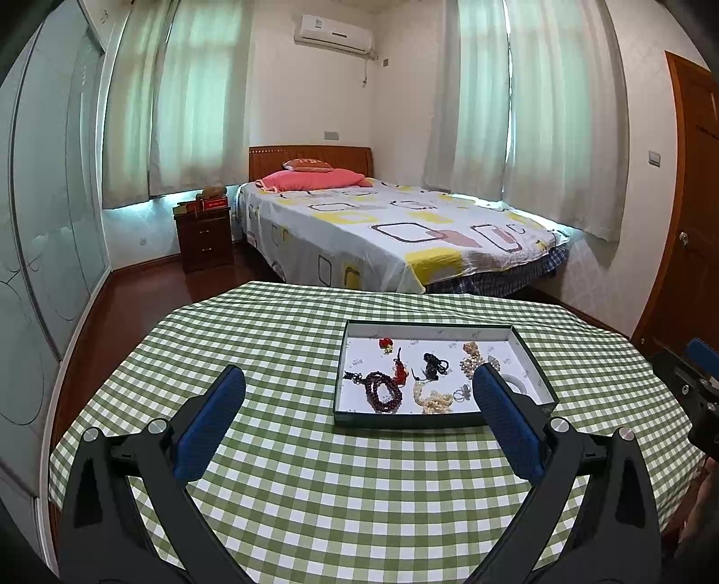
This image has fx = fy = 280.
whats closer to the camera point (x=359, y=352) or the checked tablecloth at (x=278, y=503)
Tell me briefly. The checked tablecloth at (x=278, y=503), it seems.
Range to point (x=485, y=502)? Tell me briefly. About 22 centimetres from the camera.
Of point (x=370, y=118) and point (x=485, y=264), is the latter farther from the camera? no
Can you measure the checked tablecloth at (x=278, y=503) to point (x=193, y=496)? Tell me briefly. Looks like 10 centimetres.
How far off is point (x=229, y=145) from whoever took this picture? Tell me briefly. Roughly 191 centimetres.
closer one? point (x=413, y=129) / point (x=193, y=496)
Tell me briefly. Point (x=193, y=496) sits closer.
